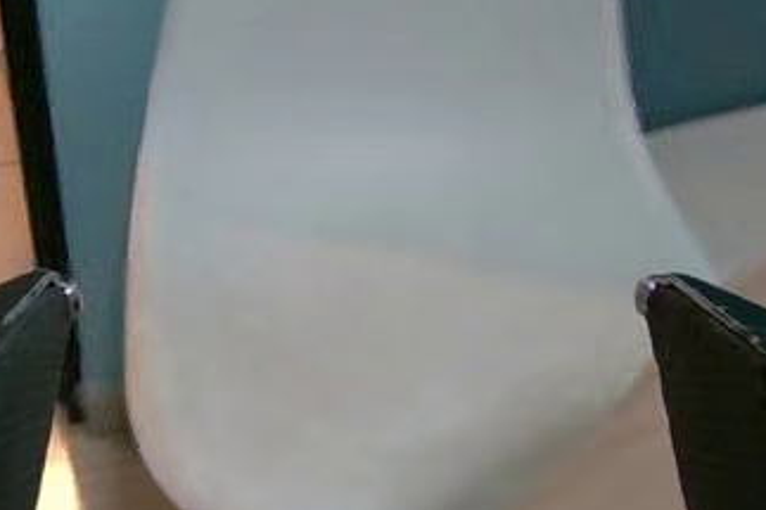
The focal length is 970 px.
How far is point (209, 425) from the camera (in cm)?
58.8
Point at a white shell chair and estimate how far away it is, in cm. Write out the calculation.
Location: (387, 207)
Endpoints: (145, 124), (640, 138)
Apparent size = sqrt((640 - 145)**2 + (138 - 124)**2) = 495 px
True size ~ 38.4 cm
Distance from the camera = focal length * true size / apparent size = 970 * 38.4 / 495 = 75.2 cm
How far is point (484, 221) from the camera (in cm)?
74.6
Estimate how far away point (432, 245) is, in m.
0.735
